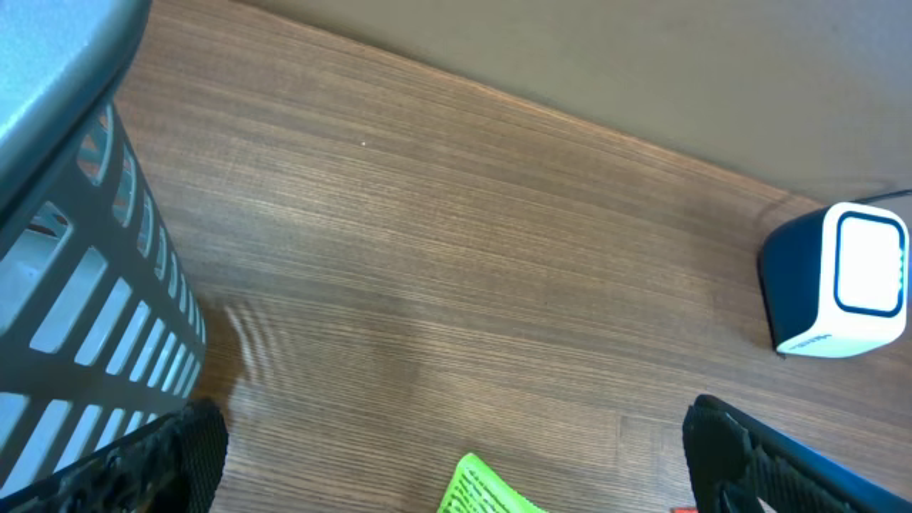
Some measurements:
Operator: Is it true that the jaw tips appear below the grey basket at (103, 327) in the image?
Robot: Yes
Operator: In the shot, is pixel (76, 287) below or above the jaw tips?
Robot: Above
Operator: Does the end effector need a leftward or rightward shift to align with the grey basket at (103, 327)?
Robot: Left
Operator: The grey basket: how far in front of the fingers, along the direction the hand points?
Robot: 5.6 cm
